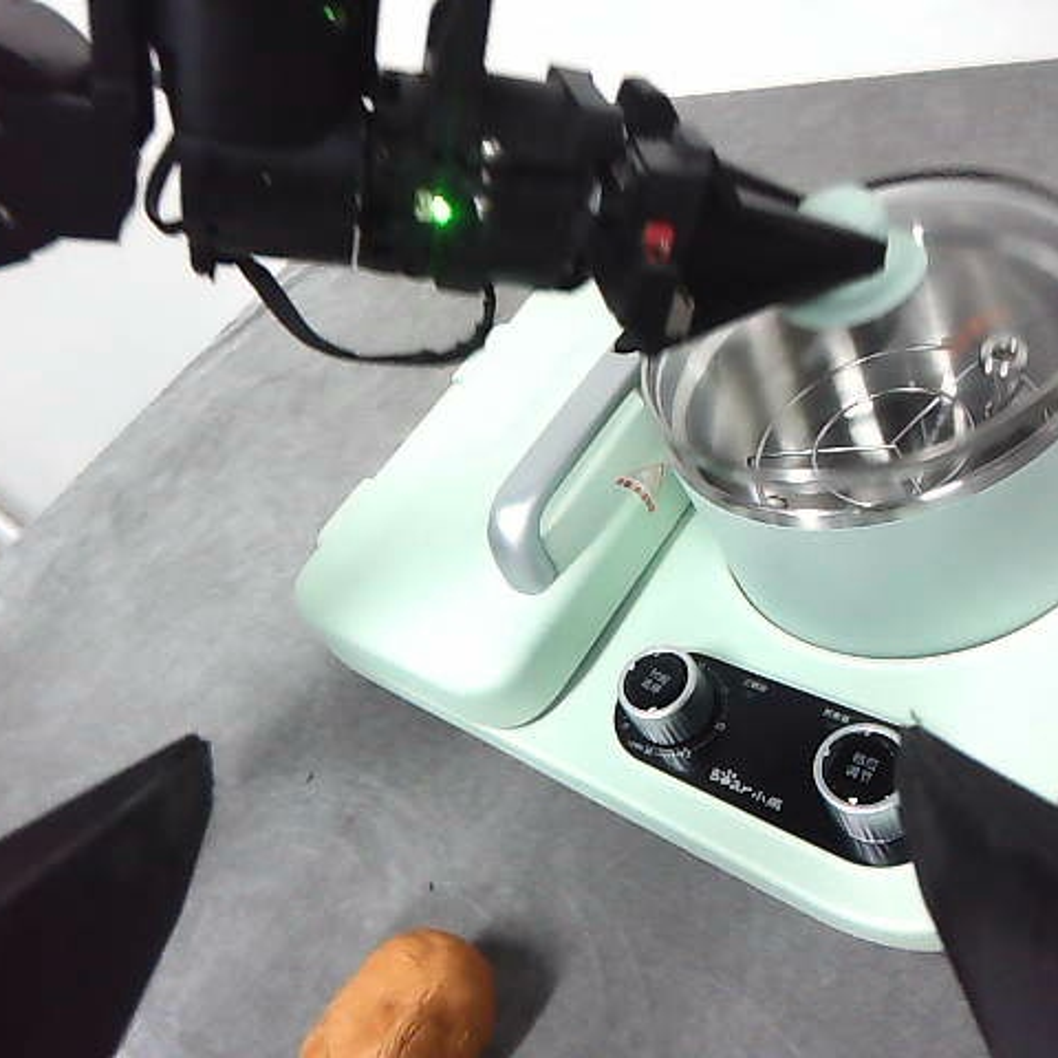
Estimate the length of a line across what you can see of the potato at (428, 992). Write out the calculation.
True size: about 6.0 cm
Edge pixels: (338, 992), (494, 992)
Apparent size = 494 - 338 = 156 px
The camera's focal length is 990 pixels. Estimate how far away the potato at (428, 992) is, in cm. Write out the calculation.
Depth = focal length * true size / apparent size = 990 * 6.0 / 156 = 38.1 cm
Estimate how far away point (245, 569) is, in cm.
68.3
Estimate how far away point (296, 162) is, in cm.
26.7
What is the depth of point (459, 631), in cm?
42.3
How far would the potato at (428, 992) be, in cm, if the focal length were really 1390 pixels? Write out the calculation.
Depth = focal length * true size / apparent size = 1390 * 6.0 / 156 = 53.5 cm
